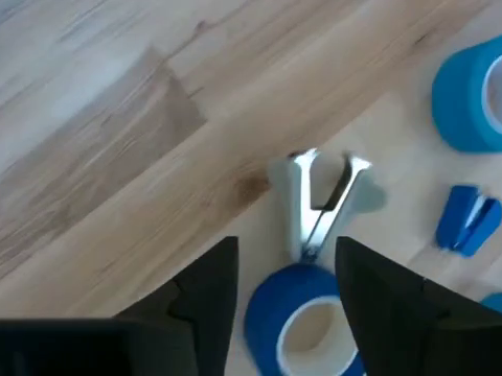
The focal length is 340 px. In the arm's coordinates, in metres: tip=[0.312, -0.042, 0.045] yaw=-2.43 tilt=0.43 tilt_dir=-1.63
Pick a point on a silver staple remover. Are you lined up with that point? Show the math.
Silver staple remover: pixel (305, 220)
Where the gripper would land: (242, 225)
Error right in the picture ≈ 0.025 m
Error up in the picture ≈ 0.003 m
Picture right, in the arm's axes = (cos(yaw), sin(yaw)) = (cos(-2.43), sin(-2.43)) = (-0.757, -0.653)
Picture up, in the arm's axes = (-sin(yaw), cos(yaw)) = (0.653, -0.757)
Move = error right × picture right + error up × picture up = 0.025 × (-0.757, -0.653) + 0.003 × (0.653, -0.757) = (-0.017, -0.019) m
Target = tip + move = (0.312, -0.042) + (-0.017, -0.019) = (0.295, -0.061) m
Length of the move = √((-0.017)² + (-0.019)²) = 0.025 m
Lined up (within 0.02 m)? 0.025 ≥ 0.02, so no
